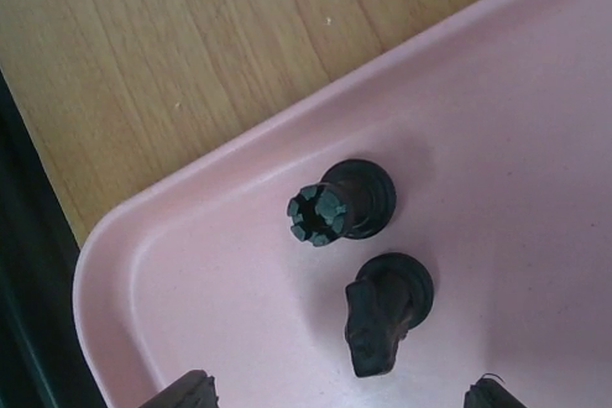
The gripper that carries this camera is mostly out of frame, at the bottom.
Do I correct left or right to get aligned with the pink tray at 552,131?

Right

